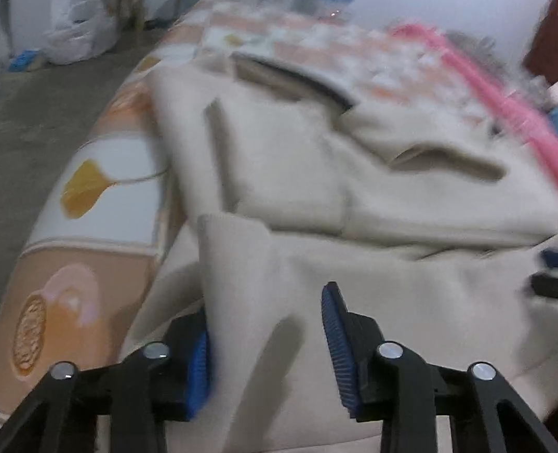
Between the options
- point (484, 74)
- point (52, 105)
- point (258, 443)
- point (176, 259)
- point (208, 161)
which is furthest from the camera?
point (52, 105)

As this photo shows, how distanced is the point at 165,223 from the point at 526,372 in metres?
0.255

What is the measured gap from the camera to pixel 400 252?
19.2cm

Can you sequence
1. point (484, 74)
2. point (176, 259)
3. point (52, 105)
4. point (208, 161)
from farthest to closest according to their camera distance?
point (52, 105), point (484, 74), point (208, 161), point (176, 259)

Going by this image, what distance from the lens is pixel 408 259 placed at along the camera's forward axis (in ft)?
0.621

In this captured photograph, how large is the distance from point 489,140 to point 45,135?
1.188 meters

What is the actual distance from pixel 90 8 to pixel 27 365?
189.5 centimetres

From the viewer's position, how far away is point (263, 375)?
0.414ft

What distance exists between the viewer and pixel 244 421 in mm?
114

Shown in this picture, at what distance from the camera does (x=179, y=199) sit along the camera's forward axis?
0.183 meters

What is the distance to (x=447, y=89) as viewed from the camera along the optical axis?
509mm

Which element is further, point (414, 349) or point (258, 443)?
point (414, 349)

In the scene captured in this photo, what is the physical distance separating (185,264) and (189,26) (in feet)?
1.285

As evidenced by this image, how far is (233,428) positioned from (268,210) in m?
0.115

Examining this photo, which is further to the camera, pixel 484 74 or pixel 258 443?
pixel 484 74

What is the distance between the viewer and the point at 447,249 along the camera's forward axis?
8.15 inches

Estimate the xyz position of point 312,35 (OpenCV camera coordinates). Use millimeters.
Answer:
(62, -342, 496)

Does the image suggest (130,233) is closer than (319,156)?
Yes

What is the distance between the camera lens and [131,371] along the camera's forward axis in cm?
6.6

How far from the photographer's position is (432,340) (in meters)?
0.155

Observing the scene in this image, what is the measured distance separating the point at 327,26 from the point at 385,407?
69.7 cm

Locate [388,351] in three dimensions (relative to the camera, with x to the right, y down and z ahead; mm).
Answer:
(29, 33, 76)

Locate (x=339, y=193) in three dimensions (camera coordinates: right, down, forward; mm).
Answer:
(38, -21, 199)
